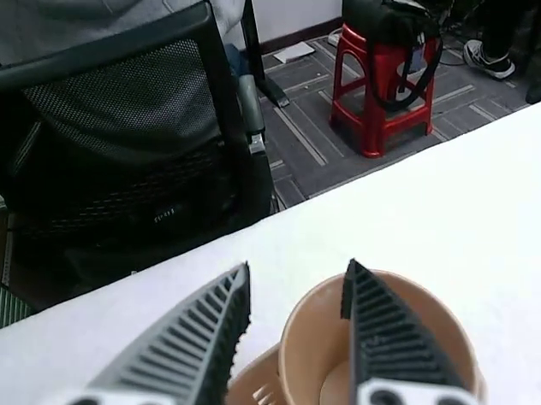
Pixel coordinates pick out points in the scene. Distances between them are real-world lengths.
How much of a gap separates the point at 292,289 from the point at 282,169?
102.5cm

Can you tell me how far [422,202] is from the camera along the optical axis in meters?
0.423

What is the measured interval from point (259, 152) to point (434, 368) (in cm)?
64.7

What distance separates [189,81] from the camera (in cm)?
56.1

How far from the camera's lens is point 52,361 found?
1.186 ft

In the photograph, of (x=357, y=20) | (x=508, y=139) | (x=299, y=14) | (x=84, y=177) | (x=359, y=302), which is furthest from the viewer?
(x=299, y=14)

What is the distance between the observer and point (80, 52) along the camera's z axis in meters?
0.450

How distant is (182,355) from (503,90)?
1.777 meters

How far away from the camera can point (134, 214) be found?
71.8 cm

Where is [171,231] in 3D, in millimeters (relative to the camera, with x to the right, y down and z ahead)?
(-200, 60, 785)

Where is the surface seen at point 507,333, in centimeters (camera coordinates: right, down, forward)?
(19.5, 10.8, 32.6)

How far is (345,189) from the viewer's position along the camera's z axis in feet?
1.488

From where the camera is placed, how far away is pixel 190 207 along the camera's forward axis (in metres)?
0.761

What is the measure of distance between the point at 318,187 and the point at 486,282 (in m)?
0.977

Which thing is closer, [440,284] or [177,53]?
[440,284]

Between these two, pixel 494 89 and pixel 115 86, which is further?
pixel 494 89

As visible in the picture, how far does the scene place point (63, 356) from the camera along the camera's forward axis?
1.193 feet

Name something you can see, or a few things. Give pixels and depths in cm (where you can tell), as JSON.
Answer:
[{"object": "top cup", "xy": [309, 340]}, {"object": "black chair", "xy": [126, 143], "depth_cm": 60.5}, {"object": "red stool", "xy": [383, 92], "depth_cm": 127.6}]
